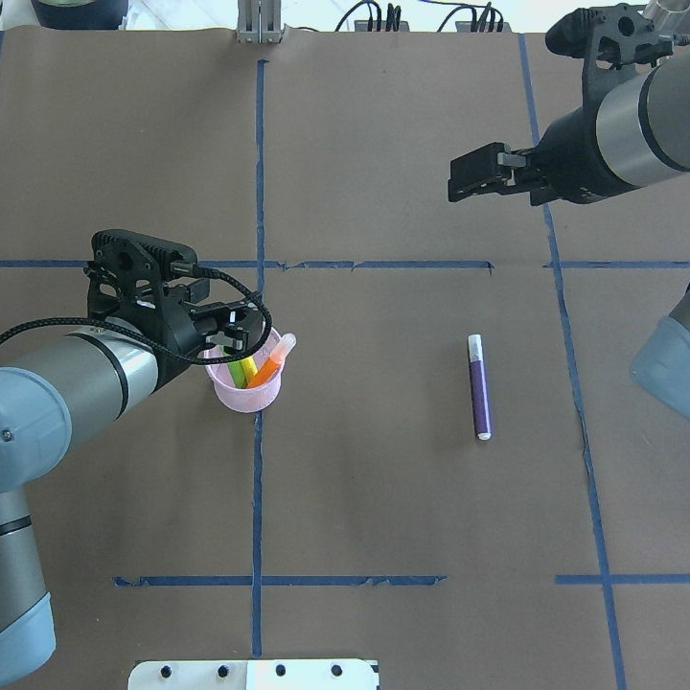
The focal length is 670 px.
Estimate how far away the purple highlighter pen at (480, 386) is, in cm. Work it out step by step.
True size ≈ 13.6 cm
Endpoints: (475, 333), (485, 440)
Apparent size = √((485 - 475)² + (440 - 333)²) = 107 px
Depth = focal length × true size / apparent size = 670 × 13.6 / 107 = 85.2 cm
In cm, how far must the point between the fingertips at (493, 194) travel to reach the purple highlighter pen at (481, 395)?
27.6
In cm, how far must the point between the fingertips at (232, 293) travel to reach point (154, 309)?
18.1
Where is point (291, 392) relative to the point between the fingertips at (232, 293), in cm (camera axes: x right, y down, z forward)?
6.5, 11.2, 13.5
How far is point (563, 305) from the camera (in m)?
0.88
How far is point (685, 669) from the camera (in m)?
0.73
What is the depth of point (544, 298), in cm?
89.0
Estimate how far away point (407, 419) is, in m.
0.82
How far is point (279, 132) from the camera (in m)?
0.97
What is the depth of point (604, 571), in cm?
76.3
